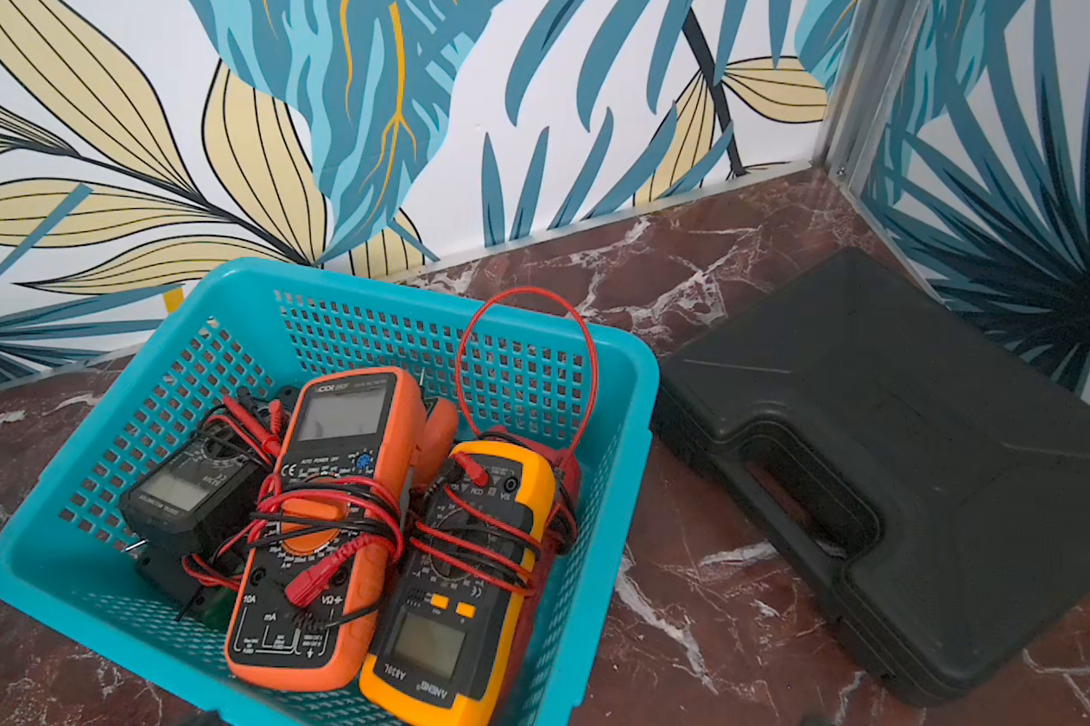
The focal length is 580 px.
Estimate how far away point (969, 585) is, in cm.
29.7
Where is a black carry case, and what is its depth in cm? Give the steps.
Position in the image: (940, 477)
Opposite edges: (786, 557), (1015, 356)
Span in the image = √((1015 − 786)² + (557 − 356)²) = 305 px
Actual span ≈ 18.7 cm
Depth = focal length × actual span ÷ span in the image = 580 × 18.7 ÷ 305 = 35.6 cm
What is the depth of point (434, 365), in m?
0.44
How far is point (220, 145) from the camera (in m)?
0.48
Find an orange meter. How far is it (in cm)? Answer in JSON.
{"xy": [326, 529], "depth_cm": 31.4}
